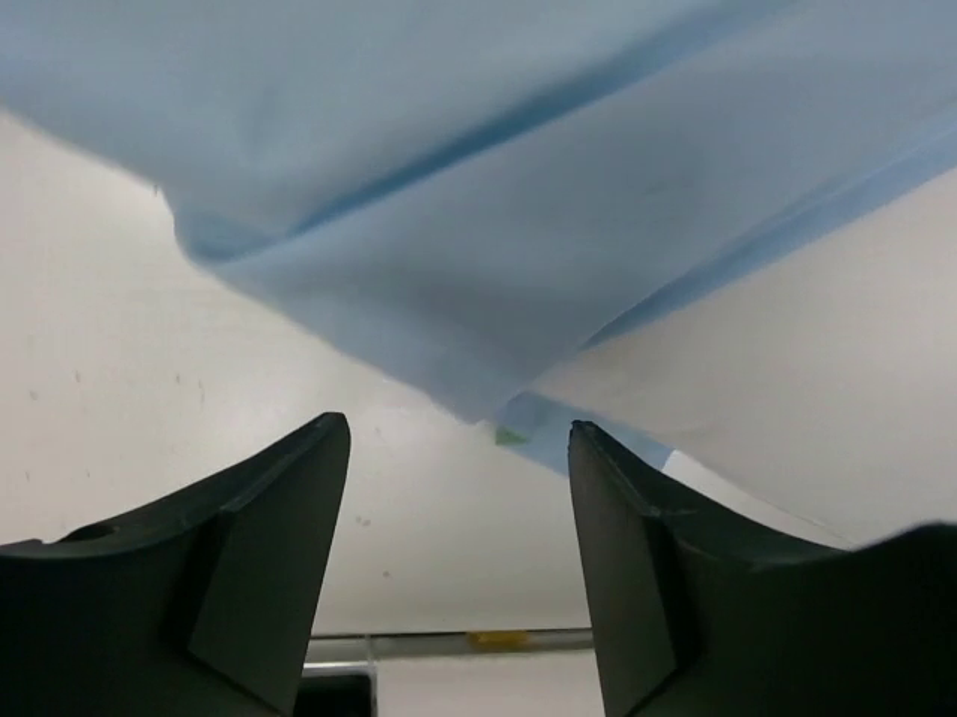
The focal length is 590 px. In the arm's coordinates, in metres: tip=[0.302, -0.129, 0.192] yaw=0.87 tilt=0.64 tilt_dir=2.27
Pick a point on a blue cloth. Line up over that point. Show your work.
Blue cloth: pixel (449, 194)
Where the gripper would land: (431, 317)
Error right in the image ≈ 0.009 m
Error up in the image ≈ 0.061 m
Image right, in the arm's axes = (cos(yaw), sin(yaw)) = (cos(0.87), sin(0.87)) = (0.645, 0.764)
Image up, in the arm's axes = (-sin(yaw), cos(yaw)) = (-0.764, 0.645)
Move = error right × image right + error up × image up = 0.009 × (0.645, 0.764) + 0.061 × (-0.764, 0.645) = (-0.041, 0.046) m
Target = tip + move = (0.302, -0.129) + (-0.041, 0.046) = (0.261, -0.083) m
Length of the move = √((-0.041)² + 0.046²) = 0.062 m
Lined up before the move (within 0.02 m)? 0.062 ≥ 0.02, so no
